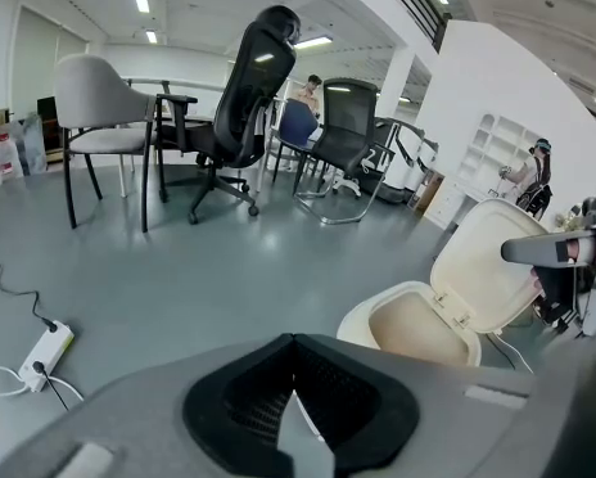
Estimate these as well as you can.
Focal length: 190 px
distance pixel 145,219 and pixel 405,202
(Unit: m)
3.33

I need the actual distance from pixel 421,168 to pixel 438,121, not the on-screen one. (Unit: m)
1.09

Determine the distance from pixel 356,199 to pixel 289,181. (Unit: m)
0.82

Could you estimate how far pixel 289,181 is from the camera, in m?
2.10

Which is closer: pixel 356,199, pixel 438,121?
pixel 356,199

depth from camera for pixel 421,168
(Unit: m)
2.68

